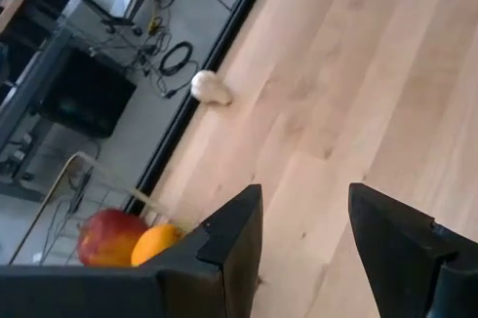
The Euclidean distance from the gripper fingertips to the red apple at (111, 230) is 0.353 meters.
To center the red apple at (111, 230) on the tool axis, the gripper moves 0.208 meters to the left and 0.172 meters down.
